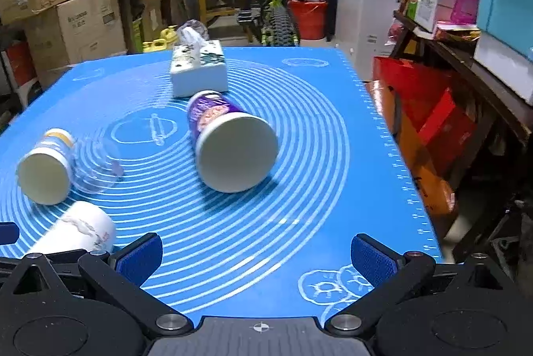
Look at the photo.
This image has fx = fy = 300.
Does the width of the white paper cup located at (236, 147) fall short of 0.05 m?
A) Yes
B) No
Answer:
B)
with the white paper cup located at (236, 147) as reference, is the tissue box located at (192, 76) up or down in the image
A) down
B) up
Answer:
B)
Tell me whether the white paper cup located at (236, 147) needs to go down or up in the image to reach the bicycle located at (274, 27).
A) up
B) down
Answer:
A)
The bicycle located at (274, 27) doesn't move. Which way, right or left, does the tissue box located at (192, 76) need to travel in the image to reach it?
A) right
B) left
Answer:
A)
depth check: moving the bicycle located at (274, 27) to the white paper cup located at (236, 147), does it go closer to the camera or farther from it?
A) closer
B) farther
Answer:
A)
